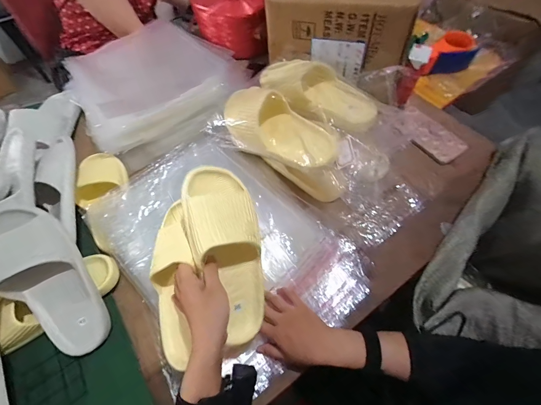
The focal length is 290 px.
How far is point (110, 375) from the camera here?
0.46 m

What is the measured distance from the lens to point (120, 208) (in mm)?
566

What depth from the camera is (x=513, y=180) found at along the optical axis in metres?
0.52

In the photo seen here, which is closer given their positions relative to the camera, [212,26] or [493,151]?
[493,151]

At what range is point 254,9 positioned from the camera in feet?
2.48

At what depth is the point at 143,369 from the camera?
474mm

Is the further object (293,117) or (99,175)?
(99,175)

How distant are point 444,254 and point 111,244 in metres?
0.61

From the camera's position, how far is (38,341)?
466 millimetres

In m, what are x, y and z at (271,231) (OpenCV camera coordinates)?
(0.002, 0.055, 0.543)

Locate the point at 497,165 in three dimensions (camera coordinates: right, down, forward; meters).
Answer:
(0.428, -0.070, 0.543)

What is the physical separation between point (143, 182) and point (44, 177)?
168 millimetres

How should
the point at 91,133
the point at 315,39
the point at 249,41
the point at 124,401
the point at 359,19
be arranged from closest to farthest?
1. the point at 124,401
2. the point at 359,19
3. the point at 315,39
4. the point at 91,133
5. the point at 249,41

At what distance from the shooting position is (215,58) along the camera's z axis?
2.317 ft

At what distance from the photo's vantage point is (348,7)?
51.7 centimetres

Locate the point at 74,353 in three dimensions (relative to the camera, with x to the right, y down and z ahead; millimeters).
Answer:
(-310, 238, 456)

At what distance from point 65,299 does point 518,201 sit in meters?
0.79

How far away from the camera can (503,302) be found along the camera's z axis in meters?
0.51

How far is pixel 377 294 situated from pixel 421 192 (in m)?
0.23

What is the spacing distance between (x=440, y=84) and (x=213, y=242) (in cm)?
68.1

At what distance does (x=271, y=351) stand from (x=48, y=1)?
1171 mm

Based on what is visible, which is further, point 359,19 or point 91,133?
point 91,133

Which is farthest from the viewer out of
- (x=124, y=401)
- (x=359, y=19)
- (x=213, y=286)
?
(x=359, y=19)
